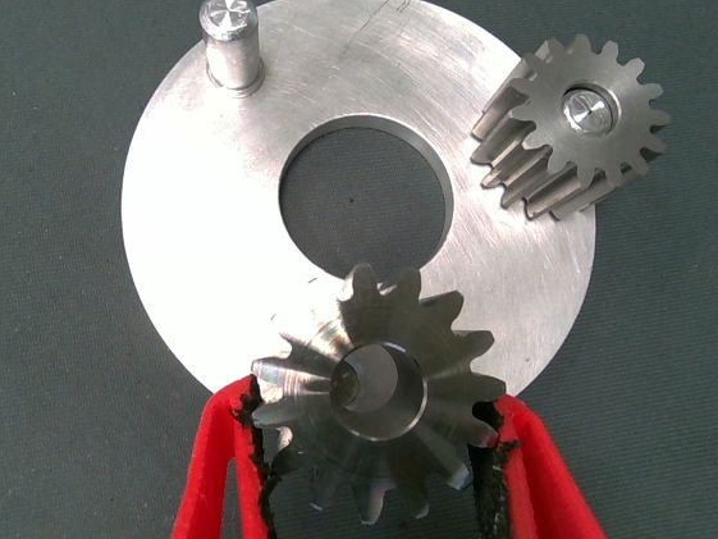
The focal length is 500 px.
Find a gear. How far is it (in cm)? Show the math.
Pixel: (568, 126)
Endpoints: (526, 55), (605, 194)
Span in pixels = sqrt((605 - 526)**2 + (194 - 55)**2) = 160 px
Real span ~ 3.9 cm
Distance from the camera = focal length * real span / span in pixels = 500 * 3.9 / 160 = 12.2 cm
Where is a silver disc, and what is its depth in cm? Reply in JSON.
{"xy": [394, 64], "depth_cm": 14.3}
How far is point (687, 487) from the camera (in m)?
0.138
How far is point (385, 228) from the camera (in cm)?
14.4
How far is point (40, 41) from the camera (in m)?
0.145
